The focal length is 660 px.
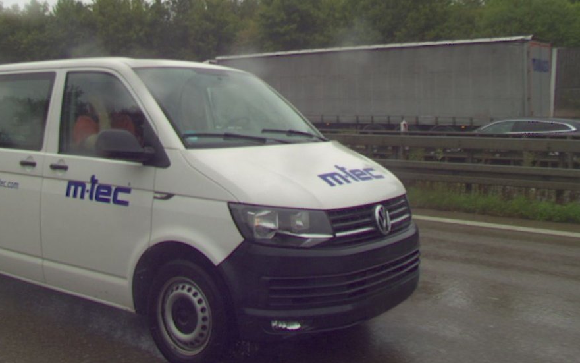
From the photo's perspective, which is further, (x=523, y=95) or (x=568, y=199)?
(x=523, y=95)

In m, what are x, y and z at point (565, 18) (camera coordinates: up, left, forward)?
(7.90, -13.45, 33.79)

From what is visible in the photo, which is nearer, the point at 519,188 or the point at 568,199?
the point at 568,199

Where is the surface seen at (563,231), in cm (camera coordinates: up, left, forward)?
(-58, -337, 886)

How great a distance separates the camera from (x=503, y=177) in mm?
10557

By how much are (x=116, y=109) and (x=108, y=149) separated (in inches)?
11.3

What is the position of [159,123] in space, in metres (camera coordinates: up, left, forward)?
(0.41, 0.97, 4.77)

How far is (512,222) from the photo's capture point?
33.2 ft

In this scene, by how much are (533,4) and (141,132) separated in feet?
110

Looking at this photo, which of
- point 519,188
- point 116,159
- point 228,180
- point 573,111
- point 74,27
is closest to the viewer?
point 116,159

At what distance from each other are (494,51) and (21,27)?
50.7 meters

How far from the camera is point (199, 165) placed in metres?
4.82

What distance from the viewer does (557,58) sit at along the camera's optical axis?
21862 millimetres

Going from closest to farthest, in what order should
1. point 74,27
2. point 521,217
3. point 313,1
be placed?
point 521,217, point 313,1, point 74,27

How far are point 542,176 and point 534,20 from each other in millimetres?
26197

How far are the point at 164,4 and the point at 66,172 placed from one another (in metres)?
50.5

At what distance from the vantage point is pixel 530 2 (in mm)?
34981

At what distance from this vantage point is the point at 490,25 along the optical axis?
3574 cm

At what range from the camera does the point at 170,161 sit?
15.4 feet

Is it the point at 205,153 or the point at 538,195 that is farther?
the point at 538,195

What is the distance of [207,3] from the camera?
48.9 m

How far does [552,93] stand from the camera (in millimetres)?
22096

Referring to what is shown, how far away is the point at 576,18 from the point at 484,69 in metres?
13.6
